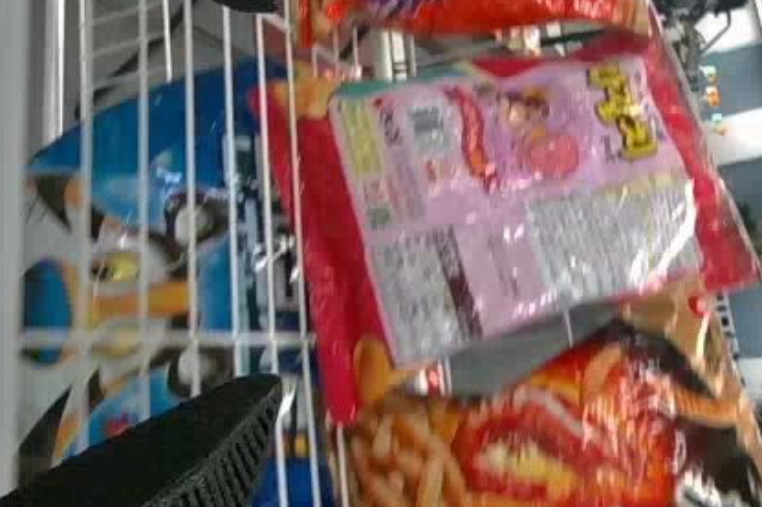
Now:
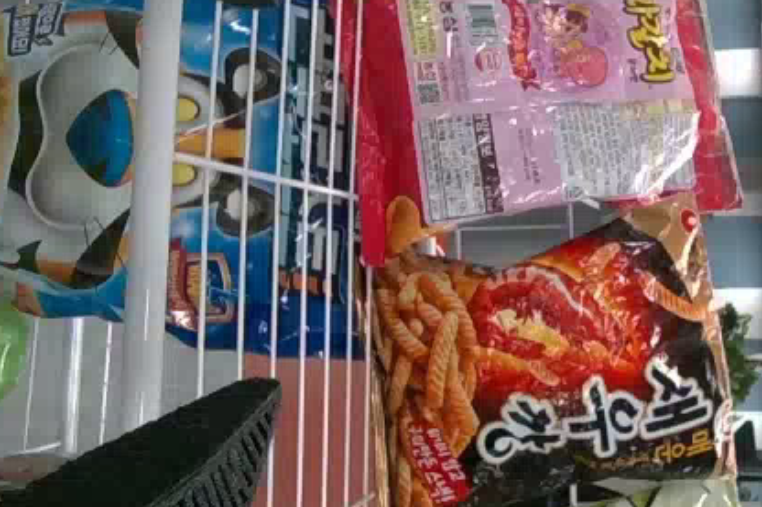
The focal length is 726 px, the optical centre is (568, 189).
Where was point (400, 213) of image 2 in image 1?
[366, 357]
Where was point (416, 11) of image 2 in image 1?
[355, 129]
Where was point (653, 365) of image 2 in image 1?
[682, 487]
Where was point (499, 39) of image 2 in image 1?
[449, 142]
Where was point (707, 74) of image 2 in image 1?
[694, 137]
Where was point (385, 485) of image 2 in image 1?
out of view
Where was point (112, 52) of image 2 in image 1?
[40, 219]
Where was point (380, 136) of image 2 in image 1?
[333, 272]
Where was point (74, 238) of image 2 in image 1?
[9, 434]
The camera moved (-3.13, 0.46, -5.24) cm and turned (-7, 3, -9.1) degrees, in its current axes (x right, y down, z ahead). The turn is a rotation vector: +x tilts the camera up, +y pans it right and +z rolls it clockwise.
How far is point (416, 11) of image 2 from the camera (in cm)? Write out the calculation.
Same point in image 1: (355, 129)
Lens distortion: small
With the camera's turn undone = (355, 129) rotated by (7, -3, 9.1) degrees = (328, -1)
Shift in x = 328 - 416 = -88 px
Pixels from centre = 328 - 568 = -240 px
Depth = (focal length * move right - pixels from centre * move ahead) / shift = (726 * (-3.13) - (-240) * (-5.24)) / (-88) = (-2272.38 - 1257.6) / (-88) = -3529.98 / (-88) = 40.1 cm
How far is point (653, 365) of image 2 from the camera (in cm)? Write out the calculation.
Same point in image 1: (682, 487)
Lens distortion: small
With the camera's turn undone = (682, 487) rotated by (7, -3, 9.1) degrees = (600, 397)
Shift in x = 600 - 653 = -53 px
Pixels from centre = 600 - 568 = 32 px
Depth = (focal length * move right - pixels from centre * move ahead) / shift = (726 * (-3.13) - 32 * (-5.24)) / (-53) = (-2272.38 - (-167.68)) / (-53) = -2104.7 / (-53) = 39.7 cm
